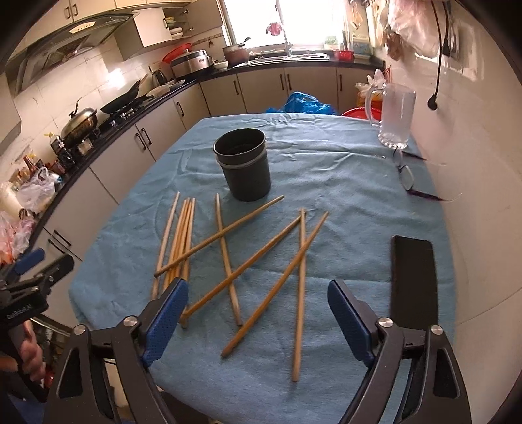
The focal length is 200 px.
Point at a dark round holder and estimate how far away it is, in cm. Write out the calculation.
Pixel: (238, 144)
Edge pixels: (221, 168), (267, 162)
Apparent size = sqrt((267 - 221)^2 + (168 - 162)^2) = 46 px
True size ≈ 7.1 cm
Distance = focal length * true size / apparent size = 200 * 7.1 / 46 = 30.9 cm
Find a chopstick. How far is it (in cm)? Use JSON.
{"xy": [258, 211], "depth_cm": 31.2}
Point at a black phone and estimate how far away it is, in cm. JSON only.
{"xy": [414, 308], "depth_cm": 17.5}
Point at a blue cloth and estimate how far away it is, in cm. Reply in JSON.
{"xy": [330, 164], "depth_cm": 36.6}
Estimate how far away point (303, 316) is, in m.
0.21
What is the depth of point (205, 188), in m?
0.39
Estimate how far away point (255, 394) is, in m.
0.16
